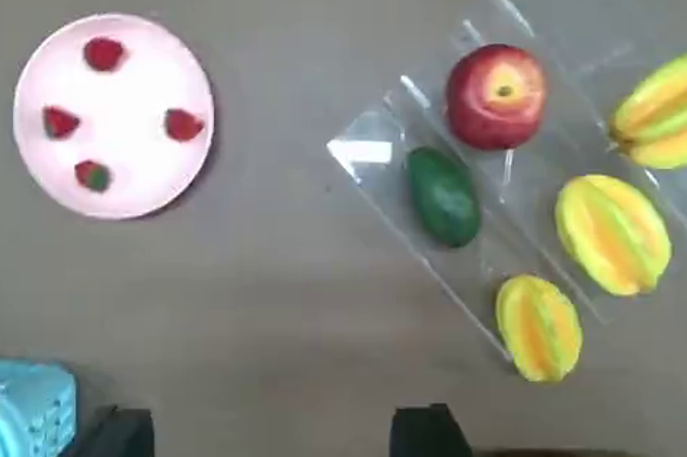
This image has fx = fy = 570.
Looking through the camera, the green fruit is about 49.4 centimetres away.
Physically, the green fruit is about 9.5 centimetres in length.
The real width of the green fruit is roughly 5.7 centimetres.
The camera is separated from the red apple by 41.4 centimetres.
